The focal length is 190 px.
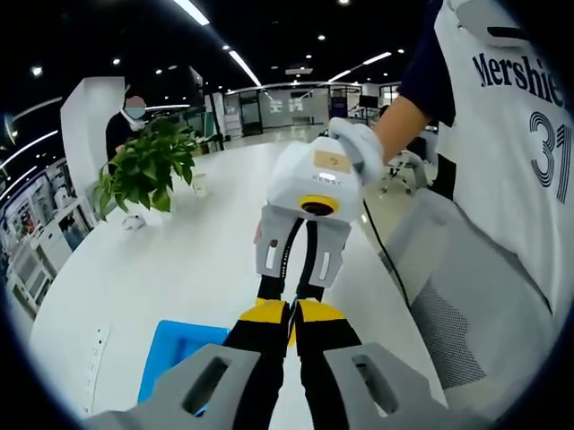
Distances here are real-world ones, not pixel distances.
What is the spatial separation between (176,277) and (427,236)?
0.506 m

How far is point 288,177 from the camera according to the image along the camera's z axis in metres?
0.119

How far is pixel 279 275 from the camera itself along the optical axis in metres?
0.164

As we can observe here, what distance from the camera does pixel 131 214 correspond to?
51.3 centimetres

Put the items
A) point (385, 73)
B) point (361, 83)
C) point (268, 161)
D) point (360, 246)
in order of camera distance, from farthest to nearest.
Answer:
1. point (361, 83)
2. point (385, 73)
3. point (268, 161)
4. point (360, 246)

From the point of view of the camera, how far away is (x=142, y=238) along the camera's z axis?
0.481 m

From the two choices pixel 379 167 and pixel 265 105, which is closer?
pixel 379 167

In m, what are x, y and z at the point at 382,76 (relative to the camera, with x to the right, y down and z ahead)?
(2.910, -4.397, 4.208)

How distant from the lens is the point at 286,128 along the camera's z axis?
564.5cm

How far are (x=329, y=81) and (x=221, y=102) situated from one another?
3652mm

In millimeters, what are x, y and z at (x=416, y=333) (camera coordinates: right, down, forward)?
(194, 179, 199)

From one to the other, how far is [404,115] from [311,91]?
6.352m

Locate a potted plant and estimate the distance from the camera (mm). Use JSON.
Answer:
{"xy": [144, 171], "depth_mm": 372}

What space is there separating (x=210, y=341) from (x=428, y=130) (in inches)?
173.14

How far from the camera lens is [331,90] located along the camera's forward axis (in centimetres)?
512.4

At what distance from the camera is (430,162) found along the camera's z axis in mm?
3049

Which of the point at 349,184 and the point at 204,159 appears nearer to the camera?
the point at 349,184

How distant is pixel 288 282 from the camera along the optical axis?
0.329 metres
